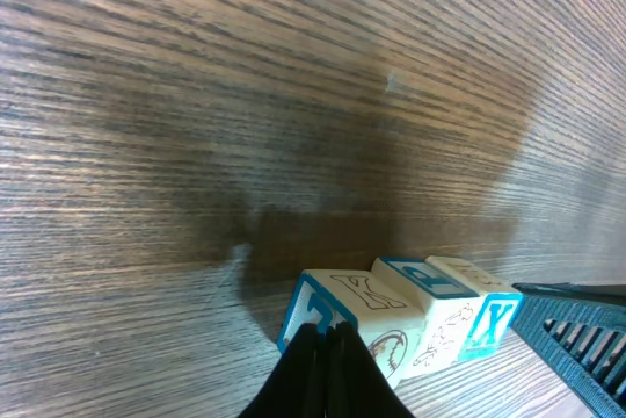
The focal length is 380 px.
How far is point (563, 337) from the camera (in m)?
0.151
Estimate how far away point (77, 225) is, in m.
0.077
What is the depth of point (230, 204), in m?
0.096
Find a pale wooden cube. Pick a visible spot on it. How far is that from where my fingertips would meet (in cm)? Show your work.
Where the fingertips would meet: at (326, 343), depth ≈ 9.5 cm
Pale wooden cube: at (341, 295), depth ≈ 10.7 cm
Ahead = object depth − fingertip depth = 10.7 − 9.5 = 1.2 cm
Right of the fingertips ≈ 0.4 cm
Down from the fingertips ≈ -1.0 cm
Total distance = √(ahead² + right² + down²) = √(1.2² + 0.4² + (-1.0)²) = 1.6 cm
